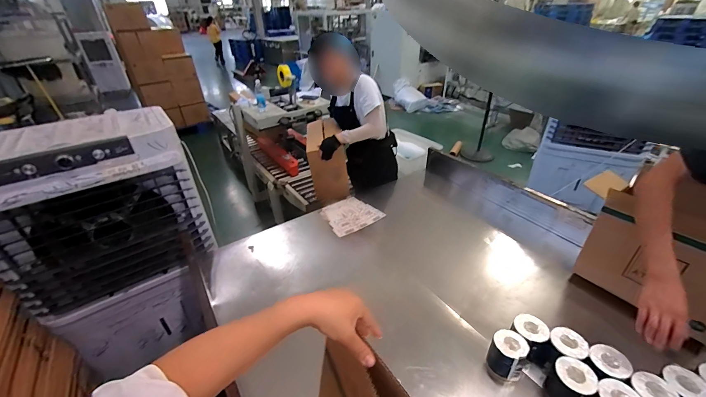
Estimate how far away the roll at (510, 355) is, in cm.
90.3
